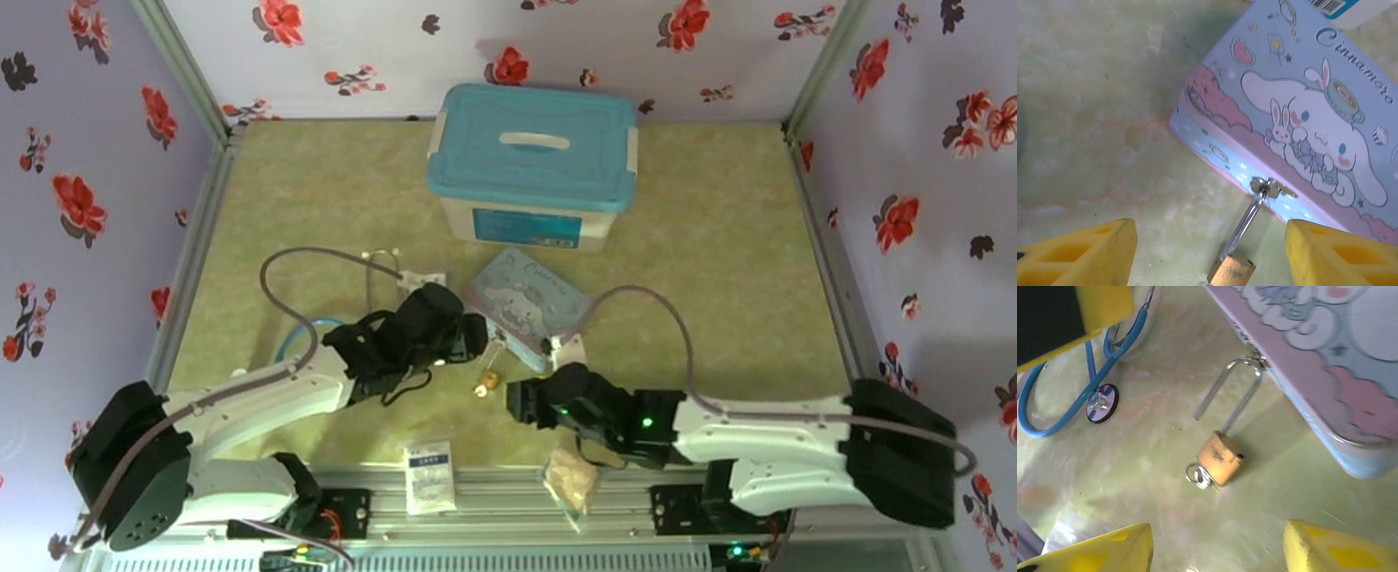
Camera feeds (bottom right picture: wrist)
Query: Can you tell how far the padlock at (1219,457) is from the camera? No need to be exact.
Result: 18 centimetres
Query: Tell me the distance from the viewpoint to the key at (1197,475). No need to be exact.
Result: 20 centimetres
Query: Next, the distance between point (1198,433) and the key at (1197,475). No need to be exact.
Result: 3 centimetres
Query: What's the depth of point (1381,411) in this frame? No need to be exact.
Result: 8 centimetres
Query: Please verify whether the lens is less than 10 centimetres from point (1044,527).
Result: no
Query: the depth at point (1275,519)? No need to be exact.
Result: 16 centimetres
